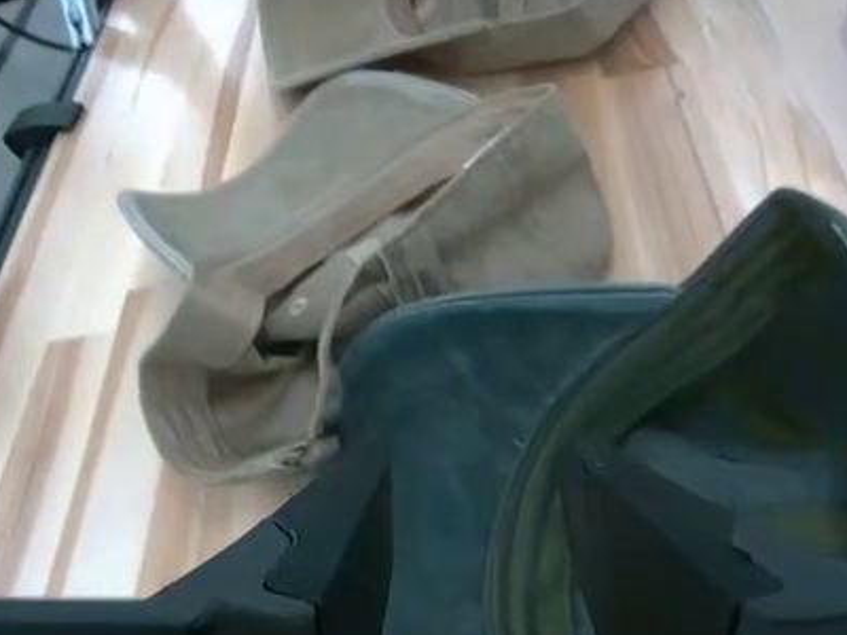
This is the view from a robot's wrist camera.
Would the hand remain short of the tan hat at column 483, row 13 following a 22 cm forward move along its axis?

Yep.

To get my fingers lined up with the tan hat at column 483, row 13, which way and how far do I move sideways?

Right: 0.029 m.

